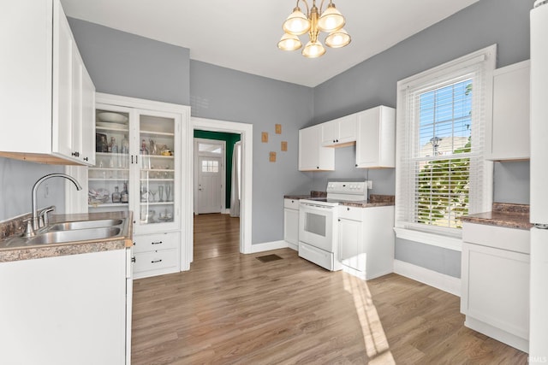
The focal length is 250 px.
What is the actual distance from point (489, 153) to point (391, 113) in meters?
1.31

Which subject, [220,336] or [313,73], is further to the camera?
[313,73]

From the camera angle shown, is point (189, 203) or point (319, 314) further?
point (189, 203)

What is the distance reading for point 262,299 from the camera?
2.59 metres

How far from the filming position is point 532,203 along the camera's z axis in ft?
4.43

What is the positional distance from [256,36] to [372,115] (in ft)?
5.85

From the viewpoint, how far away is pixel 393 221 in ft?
10.9

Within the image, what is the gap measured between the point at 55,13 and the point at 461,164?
3.45m

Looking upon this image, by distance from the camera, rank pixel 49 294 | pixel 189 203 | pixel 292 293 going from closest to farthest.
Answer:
pixel 49 294 < pixel 292 293 < pixel 189 203

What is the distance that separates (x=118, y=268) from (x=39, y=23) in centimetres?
127

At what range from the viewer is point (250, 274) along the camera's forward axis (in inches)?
128

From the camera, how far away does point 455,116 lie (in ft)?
8.96

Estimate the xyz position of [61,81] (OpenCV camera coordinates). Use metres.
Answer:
(-1.16, -0.55, 1.38)

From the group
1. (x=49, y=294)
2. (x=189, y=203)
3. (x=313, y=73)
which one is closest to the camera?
(x=49, y=294)

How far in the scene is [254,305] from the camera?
247 cm

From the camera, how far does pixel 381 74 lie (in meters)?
3.53

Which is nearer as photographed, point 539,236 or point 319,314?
point 539,236

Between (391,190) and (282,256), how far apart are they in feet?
6.25

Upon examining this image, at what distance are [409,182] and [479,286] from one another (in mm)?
1430

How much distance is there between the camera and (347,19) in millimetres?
2799

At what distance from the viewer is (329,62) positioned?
151 inches

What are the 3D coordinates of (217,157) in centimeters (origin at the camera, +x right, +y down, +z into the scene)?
(-190, -83, 847)

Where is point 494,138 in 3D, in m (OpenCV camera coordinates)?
(1.87, -0.37, 2.16)
